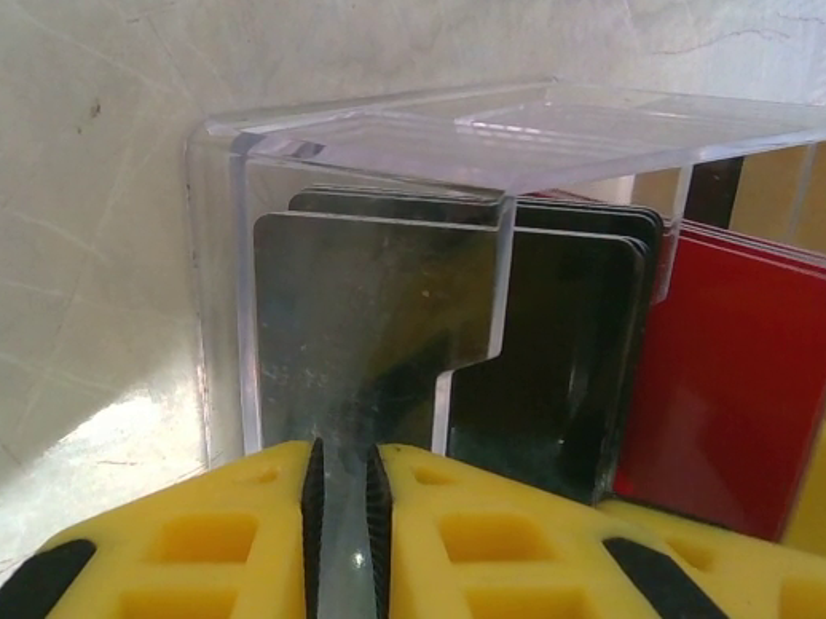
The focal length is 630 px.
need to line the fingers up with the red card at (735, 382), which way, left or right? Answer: right
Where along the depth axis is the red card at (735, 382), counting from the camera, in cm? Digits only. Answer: 9.3
